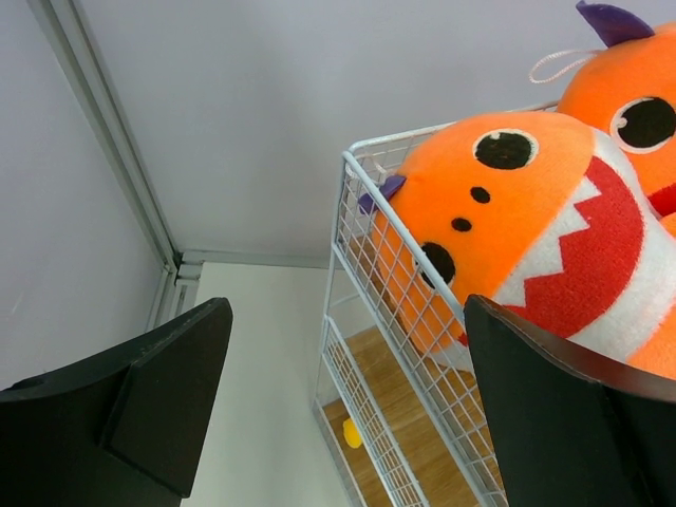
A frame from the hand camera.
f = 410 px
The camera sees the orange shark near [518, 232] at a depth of 15.0 cm.
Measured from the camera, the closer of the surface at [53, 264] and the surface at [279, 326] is the surface at [53, 264].
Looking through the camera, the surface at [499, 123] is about 17.3 cm away.
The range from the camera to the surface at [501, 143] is 16.5 cm.
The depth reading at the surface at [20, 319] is 38.0 cm.
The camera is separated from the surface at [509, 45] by 42.3 cm.
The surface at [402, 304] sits 20.2 cm from the camera.
